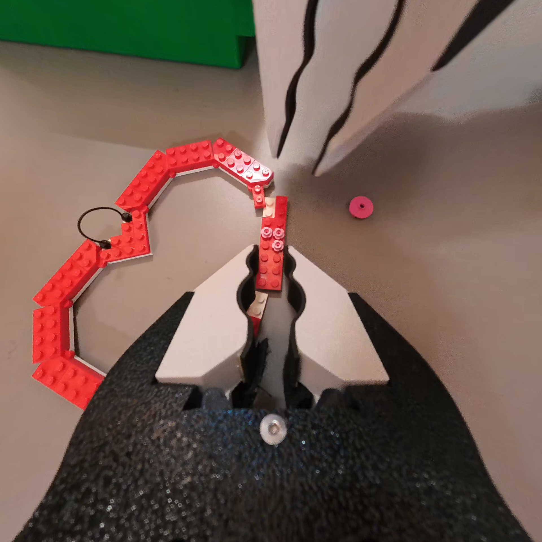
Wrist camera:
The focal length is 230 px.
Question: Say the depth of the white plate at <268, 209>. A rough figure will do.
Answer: About 155 mm.

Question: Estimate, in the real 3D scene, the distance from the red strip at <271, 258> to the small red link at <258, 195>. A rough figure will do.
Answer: About 45 mm.

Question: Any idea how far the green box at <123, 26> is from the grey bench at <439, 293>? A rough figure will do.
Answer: About 288 mm.

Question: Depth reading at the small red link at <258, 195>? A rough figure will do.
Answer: About 155 mm.

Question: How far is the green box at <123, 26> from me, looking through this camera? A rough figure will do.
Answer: About 164 mm.

